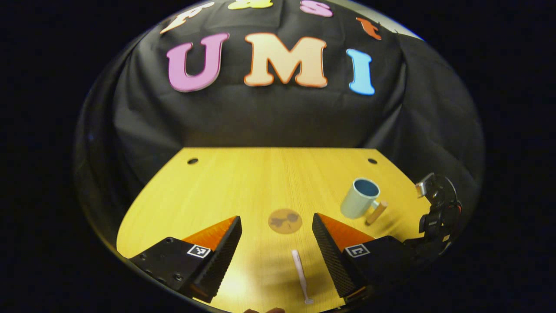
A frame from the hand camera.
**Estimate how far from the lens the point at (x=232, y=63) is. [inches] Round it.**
It's about 17 in away.

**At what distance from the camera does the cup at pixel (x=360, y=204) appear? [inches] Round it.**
About 10 in from the camera.

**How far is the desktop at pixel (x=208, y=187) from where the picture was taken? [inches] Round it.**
Roughly 16 in.

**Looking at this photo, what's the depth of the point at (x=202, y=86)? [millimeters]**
Maybe 461 mm.

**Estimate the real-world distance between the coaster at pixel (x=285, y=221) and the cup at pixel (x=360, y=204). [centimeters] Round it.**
Straight line: 18 cm.

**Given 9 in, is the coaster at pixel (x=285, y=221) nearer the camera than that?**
no

